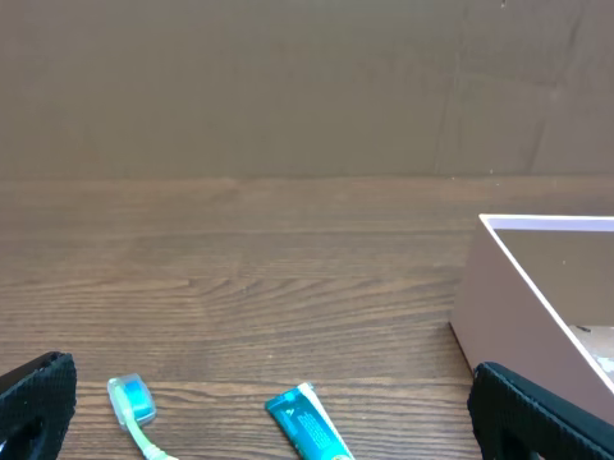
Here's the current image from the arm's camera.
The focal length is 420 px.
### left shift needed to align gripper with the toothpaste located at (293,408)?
No

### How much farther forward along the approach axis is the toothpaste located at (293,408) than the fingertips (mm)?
121 mm

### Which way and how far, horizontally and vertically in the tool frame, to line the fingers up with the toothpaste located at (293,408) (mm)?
15 mm to the right, 150 mm down

